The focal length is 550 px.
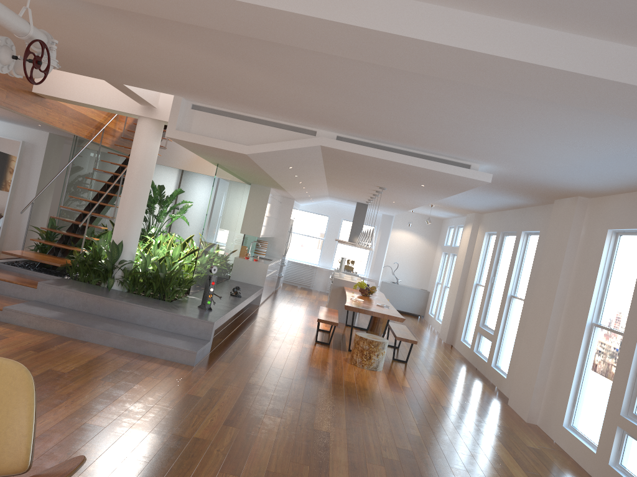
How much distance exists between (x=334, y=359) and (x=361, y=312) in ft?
2.73

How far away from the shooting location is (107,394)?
14.5 feet

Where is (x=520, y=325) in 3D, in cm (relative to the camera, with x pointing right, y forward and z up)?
(280, 763, -120)

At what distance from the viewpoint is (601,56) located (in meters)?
2.55

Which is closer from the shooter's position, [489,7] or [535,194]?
[489,7]

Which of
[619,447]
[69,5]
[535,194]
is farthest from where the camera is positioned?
[535,194]

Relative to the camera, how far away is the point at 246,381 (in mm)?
5581

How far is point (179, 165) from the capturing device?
11234mm

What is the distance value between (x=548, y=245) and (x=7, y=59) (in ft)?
20.1

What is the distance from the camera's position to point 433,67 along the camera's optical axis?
2917 mm

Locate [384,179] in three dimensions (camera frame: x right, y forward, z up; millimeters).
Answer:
(889, 7475, 797)

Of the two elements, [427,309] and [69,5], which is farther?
[427,309]

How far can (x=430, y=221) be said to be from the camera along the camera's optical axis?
1147 centimetres

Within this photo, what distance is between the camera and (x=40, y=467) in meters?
3.11

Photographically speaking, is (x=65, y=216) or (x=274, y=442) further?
(x=65, y=216)

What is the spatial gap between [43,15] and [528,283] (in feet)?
21.5

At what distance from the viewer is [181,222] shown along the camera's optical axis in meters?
11.3

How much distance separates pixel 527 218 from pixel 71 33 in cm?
663

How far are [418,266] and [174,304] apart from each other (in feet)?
30.8

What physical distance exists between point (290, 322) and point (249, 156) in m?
4.37

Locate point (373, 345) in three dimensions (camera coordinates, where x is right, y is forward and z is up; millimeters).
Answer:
(727, 7285, -1417)

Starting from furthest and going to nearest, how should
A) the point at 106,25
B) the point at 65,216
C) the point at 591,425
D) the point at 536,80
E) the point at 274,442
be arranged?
1. the point at 65,216
2. the point at 591,425
3. the point at 274,442
4. the point at 106,25
5. the point at 536,80

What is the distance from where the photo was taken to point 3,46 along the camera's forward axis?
3229 millimetres
